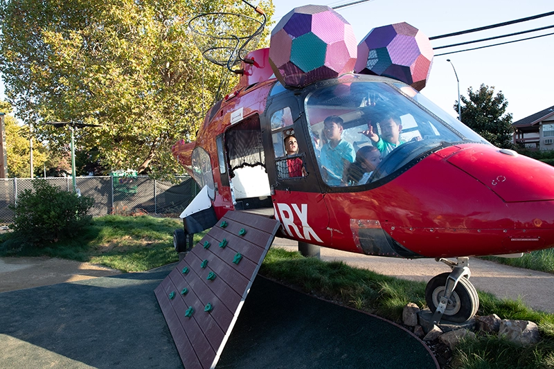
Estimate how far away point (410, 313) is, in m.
4.008
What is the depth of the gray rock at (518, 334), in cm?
330.1
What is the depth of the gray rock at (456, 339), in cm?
344.2
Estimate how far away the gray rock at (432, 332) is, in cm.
366.2
